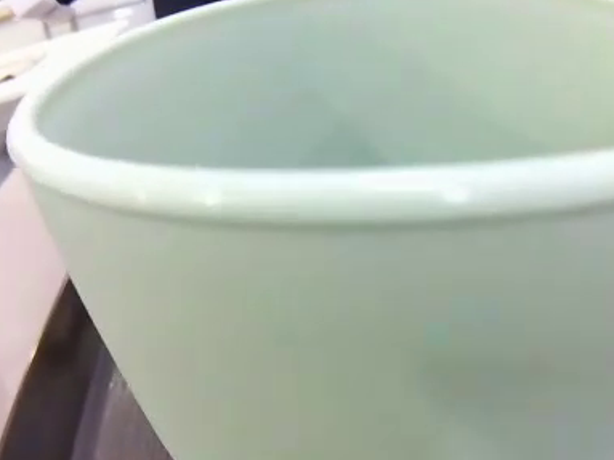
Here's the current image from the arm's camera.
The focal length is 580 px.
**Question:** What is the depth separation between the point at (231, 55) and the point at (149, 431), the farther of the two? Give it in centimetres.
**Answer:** Looks like 12.3 cm.

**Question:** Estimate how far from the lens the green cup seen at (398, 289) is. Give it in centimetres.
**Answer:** Its depth is about 4.6 cm.

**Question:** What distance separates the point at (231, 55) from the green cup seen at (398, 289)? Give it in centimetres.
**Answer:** Somewhere around 6.9 cm.

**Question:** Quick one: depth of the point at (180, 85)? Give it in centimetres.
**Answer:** 9.6 cm.

